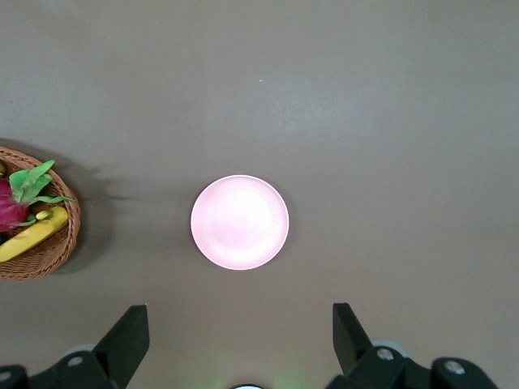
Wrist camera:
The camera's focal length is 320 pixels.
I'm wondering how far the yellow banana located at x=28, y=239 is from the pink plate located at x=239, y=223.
Somewhere around 39.4cm.
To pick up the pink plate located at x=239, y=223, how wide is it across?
That'd be about 19.8cm.
